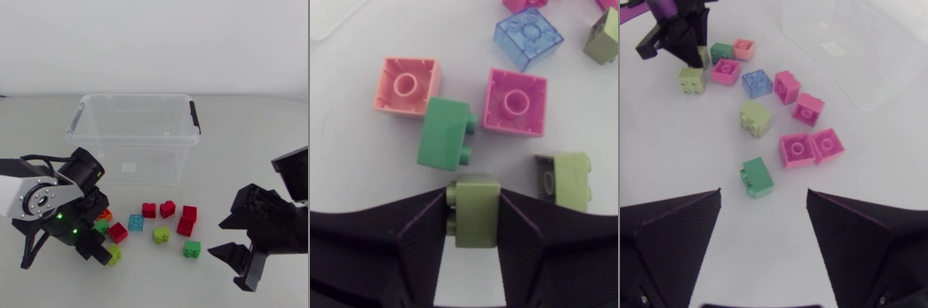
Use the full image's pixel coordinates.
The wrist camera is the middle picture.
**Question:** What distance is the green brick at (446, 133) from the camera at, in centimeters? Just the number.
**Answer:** 8.9

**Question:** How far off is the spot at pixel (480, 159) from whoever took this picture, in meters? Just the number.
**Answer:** 0.120

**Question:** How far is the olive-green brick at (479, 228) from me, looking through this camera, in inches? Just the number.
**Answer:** 3.5

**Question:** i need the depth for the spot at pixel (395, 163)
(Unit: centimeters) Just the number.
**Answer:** 12.3

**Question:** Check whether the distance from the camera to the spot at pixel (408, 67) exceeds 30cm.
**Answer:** No

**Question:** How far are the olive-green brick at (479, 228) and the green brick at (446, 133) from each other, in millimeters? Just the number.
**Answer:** 46

